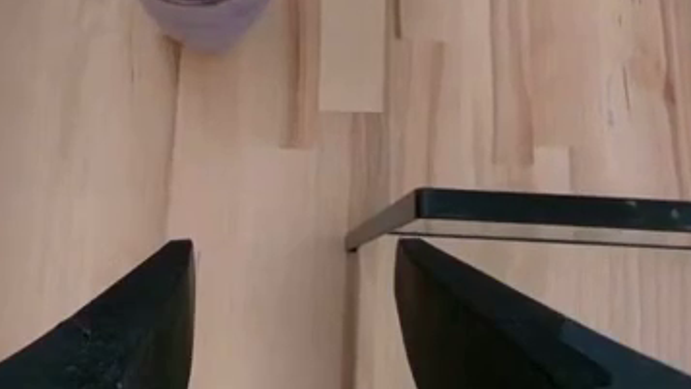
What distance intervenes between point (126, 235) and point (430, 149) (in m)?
0.202

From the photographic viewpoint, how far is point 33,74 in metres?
0.388

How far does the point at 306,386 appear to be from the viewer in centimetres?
38.8

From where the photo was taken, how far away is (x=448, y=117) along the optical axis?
1.383 feet

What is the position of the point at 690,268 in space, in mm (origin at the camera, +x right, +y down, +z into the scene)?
(186, 39, 382)

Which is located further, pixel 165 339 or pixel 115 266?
pixel 115 266

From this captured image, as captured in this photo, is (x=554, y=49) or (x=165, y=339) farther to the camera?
(x=554, y=49)

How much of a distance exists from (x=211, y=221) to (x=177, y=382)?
12.28 inches

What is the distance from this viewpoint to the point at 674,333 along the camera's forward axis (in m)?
0.376

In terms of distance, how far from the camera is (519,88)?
43.1 centimetres

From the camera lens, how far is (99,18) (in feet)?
1.308

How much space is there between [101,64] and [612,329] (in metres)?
0.343

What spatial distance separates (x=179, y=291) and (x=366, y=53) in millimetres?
354

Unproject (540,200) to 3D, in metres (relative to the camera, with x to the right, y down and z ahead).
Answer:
(0.066, 0.002, 0.232)

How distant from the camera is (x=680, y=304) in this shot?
1.241 feet

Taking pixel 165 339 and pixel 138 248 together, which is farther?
pixel 138 248

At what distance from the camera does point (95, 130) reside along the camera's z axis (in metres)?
0.389
